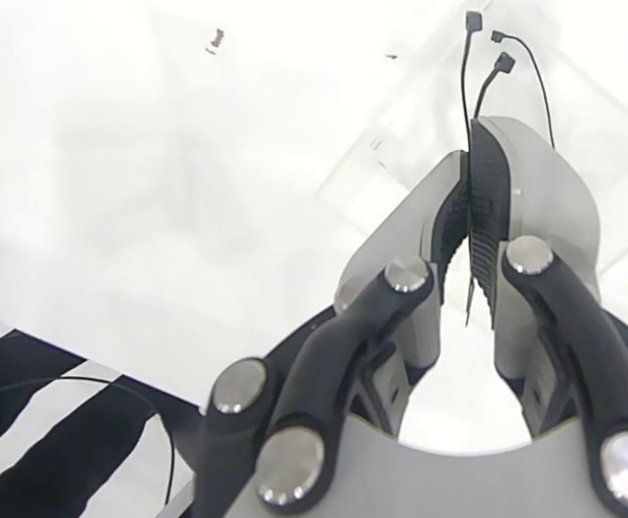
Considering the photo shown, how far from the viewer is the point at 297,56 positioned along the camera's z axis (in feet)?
0.604

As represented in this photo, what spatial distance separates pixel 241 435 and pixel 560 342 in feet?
0.163

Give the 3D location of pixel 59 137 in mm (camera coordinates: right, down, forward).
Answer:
(-115, -63, 259)

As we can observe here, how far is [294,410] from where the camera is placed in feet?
0.245

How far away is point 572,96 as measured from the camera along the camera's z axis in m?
0.142

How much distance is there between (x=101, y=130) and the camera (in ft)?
0.807

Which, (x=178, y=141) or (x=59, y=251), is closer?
(x=178, y=141)

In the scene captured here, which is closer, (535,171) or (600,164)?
(535,171)

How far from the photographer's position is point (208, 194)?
0.239 meters

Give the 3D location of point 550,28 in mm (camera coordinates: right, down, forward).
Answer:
(82, -81, 134)

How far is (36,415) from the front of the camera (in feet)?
5.461

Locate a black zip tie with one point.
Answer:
(464, 82)

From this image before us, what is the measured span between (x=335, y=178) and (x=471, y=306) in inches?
3.34

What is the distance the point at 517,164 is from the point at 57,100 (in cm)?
22.8

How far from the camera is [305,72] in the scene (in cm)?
18.6

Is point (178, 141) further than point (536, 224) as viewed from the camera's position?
Yes

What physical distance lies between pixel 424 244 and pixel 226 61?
0.480 ft

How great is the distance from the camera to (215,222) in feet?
0.806
